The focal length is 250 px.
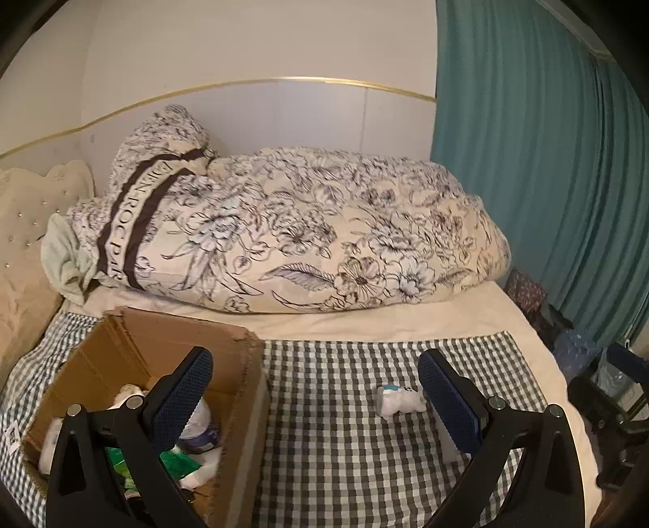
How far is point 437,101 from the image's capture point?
85.1cm

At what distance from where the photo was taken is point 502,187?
3.482 ft

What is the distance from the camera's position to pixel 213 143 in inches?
39.36

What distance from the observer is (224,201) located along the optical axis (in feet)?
1.568

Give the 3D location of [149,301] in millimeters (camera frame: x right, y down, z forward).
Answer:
(-395, 53, 507)

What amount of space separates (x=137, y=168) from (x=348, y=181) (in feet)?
1.799

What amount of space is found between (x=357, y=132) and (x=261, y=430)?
1129mm

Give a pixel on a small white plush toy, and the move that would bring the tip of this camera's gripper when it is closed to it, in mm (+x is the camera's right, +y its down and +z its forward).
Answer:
(402, 400), offset (120, 131, 169)

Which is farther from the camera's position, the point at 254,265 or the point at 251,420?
the point at 254,265

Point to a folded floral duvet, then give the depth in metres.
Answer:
[304,228], 0.478 metres

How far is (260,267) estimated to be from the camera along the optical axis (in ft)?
1.458

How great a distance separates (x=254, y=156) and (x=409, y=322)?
60.0 centimetres

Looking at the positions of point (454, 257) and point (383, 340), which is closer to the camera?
point (383, 340)

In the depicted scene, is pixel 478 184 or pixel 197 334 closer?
pixel 197 334

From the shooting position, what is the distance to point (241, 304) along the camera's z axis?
455mm

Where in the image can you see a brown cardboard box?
(239, 366)

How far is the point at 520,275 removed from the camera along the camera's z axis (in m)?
1.393

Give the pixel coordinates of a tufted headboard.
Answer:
(24, 228)

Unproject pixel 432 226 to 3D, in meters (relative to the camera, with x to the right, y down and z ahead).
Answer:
(0.279, -0.125, 0.539)

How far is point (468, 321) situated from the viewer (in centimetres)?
47.7

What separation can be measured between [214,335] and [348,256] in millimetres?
303
